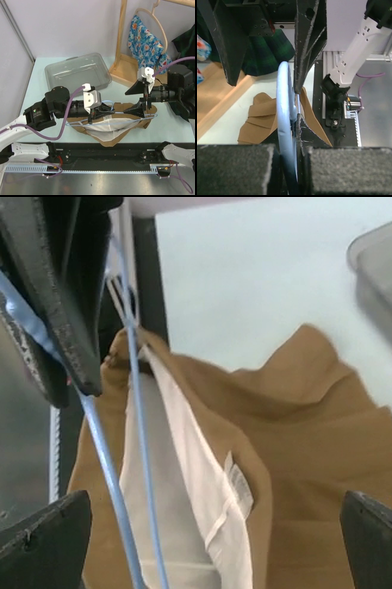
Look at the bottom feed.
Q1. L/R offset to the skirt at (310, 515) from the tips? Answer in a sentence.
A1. The left/right gap between the gripper fingers and the skirt at (310, 515) measures 10.3 cm right.

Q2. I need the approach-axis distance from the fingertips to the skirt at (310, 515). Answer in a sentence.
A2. Along the tool axis, the skirt at (310, 515) sits beyond the tool tip by 18.7 cm.

